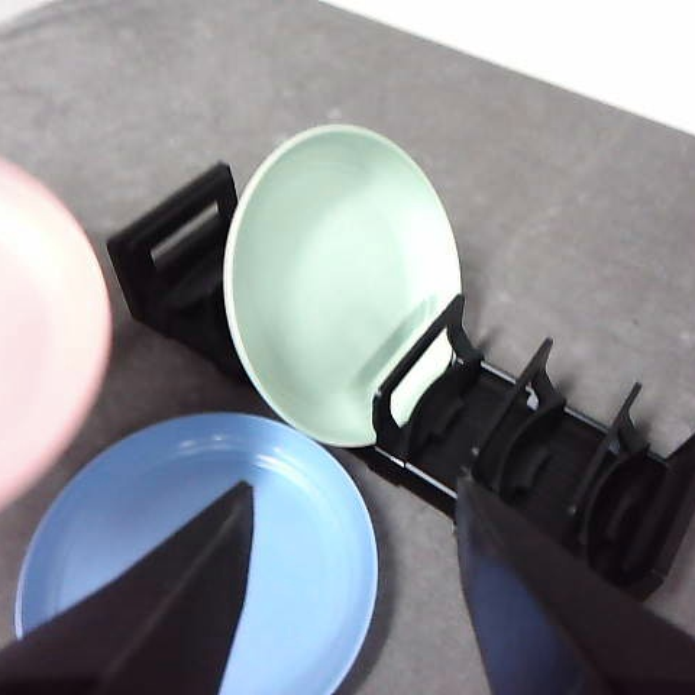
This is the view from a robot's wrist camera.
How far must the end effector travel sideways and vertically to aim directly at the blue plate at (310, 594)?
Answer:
left by 0.025 m; down by 0.198 m
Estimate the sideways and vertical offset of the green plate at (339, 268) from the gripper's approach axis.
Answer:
left by 0.009 m; down by 0.037 m
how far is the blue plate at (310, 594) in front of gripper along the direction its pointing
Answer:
approx. 0.196 m
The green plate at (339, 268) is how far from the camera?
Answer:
approx. 0.434 m
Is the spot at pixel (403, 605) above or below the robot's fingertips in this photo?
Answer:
below
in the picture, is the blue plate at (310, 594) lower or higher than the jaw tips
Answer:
lower
